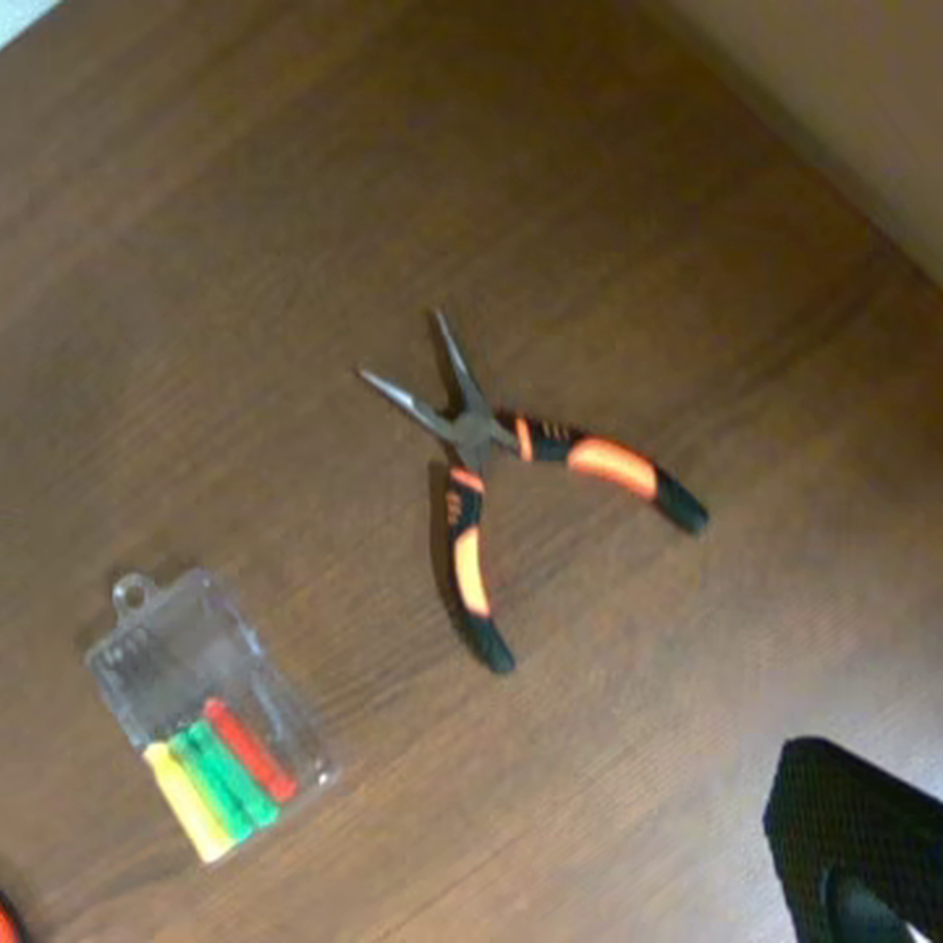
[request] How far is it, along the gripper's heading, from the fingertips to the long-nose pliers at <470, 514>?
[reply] 25.9 centimetres
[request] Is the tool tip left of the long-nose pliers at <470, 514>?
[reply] yes
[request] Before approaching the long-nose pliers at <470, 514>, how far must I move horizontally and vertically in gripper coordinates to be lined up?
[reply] 4.8 centimetres right, 10.2 centimetres down
